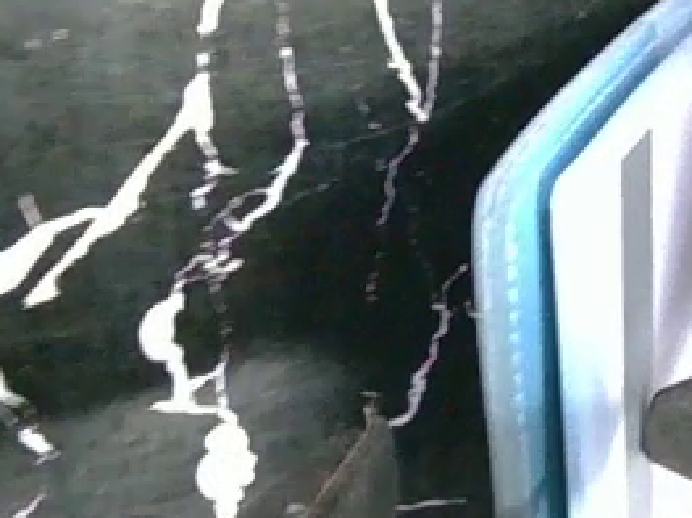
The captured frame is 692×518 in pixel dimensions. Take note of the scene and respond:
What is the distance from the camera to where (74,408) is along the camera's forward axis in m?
0.166

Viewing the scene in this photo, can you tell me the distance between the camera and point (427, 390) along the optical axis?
188mm

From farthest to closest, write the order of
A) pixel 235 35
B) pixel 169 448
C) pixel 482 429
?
1. pixel 482 429
2. pixel 169 448
3. pixel 235 35

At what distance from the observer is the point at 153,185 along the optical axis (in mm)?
157

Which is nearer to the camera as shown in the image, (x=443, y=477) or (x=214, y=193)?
(x=214, y=193)

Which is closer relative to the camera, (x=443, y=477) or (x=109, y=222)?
(x=109, y=222)

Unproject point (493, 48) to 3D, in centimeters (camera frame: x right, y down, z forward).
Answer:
(2.2, -3.1, 16.7)

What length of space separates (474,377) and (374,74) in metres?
0.057

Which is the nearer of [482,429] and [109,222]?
[109,222]

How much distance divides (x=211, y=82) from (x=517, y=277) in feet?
0.154

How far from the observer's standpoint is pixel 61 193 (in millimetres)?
153

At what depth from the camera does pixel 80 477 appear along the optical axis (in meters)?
0.171

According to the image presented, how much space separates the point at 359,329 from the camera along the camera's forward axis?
17.8 centimetres

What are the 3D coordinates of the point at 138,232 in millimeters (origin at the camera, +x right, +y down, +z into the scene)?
(-27, -3, 159)

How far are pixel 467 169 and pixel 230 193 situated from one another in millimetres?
36

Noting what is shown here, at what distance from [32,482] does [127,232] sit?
0.039 metres

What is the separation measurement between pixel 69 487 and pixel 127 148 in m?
0.051

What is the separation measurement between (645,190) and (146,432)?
8.1 centimetres

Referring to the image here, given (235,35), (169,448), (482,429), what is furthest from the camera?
(482,429)

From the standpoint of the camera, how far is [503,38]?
0.547ft

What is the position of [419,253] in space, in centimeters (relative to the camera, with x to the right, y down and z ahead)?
(1.2, -0.1, 17.6)

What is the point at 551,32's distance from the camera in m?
0.169

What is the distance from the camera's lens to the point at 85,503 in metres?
0.173
